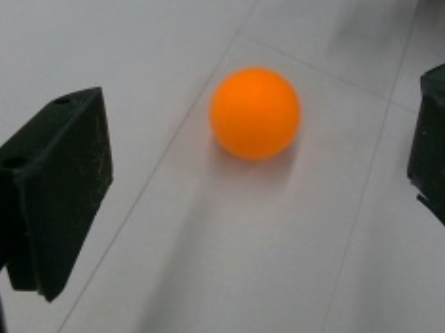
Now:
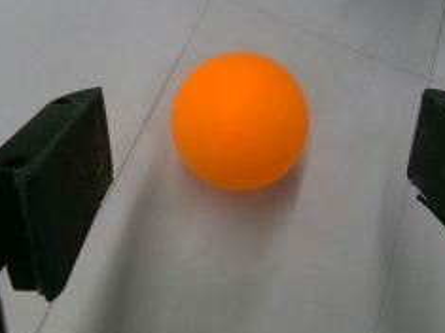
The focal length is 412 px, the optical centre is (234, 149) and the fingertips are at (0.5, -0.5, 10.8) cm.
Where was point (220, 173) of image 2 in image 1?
[241, 143]
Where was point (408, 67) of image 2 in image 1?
[374, 91]
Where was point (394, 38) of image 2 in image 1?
[365, 71]
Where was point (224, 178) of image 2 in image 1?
[243, 147]
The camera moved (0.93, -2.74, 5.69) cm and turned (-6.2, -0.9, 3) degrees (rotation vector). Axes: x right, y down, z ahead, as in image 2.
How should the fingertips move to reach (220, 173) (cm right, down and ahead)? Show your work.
Same point in image 1: (241, 143)
Lens distortion: small
With the camera's turn undone = (241, 143) rotated by (6.2, 0.9, -3) degrees = (246, 98)
Disparity in y = 98 - 173 = -75 px
Pixels from centre = 98 - 149 = -51 px
Depth = (focal length * move down - pixels from centre * move ahead) / disparity = (412 * (-2.74) - (-51) * 5.69) / (-75) = (-1128.88 - (-290.19)) / (-75) = -838.69 / (-75) = 11.2 cm
Right of the camera = (x - centre x) * depth / focal length = (220 - 234) * 11.2 / 412 = -0.4 cm
Down from the camera = (y - centre y) * depth / focal length = (173 - 149) * 11.2 / 412 = 0.7 cm
From the fingertips = (right, down, depth) - fingertips = (-0.4, 0.7, 11.2) - (0.5, -0.5, 10.8) = (-0.9, 1.2, 0.4) cm
Would closing now pinch that exact spot? maybe
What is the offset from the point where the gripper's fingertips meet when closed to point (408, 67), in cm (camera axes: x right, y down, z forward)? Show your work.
Same point in image 1: (374, 91)
Lens distortion: small
With the camera's turn undone = (374, 91) rotated by (6.2, 0.9, -3) degrees = (380, 37)
Disparity in y = 37 - 67 = -30 px
Pixels from centre = 37 - 149 = -112 px
Depth = (focal length * move down - pixels from centre * move ahead) / disparity = (412 * (-2.74) - (-112) * 5.69) / (-30) = (-1128.88 - (-637.28)) / (-30) = -491.6 / (-30) = 16.4 cm
Right of the camera = (x - centre x) * depth / focal length = (408 - 234) * 16.4 / 412 = 6.9 cm
Down from the camera = (y - centre y) * depth / focal length = (67 - 149) * 16.4 / 412 = -3.3 cm
From the fingertips = (right, down, depth) - fingertips = (6.9, -3.3, 16.4) - (0.5, -0.5, 10.8) = (6.4, -2.8, 5.6) cm
Would closing now pinch that exact spot? no
